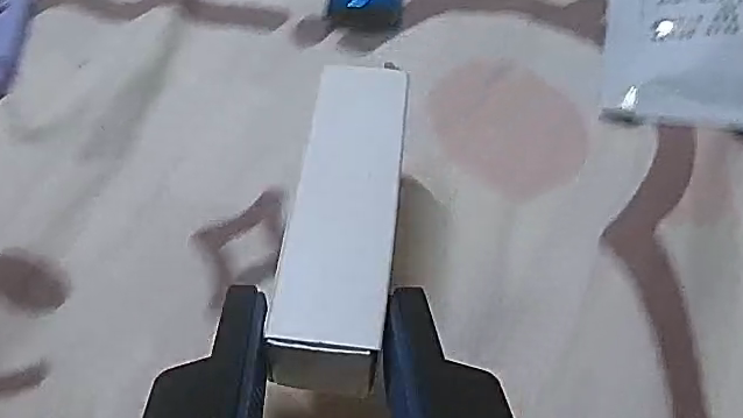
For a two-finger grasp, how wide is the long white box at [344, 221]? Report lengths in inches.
Probably around 0.8 in.
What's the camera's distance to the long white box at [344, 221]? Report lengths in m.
Roughly 0.127 m.
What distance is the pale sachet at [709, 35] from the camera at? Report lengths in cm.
The depth is 18.9 cm.
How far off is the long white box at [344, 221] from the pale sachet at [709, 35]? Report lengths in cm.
I get 13.3 cm.
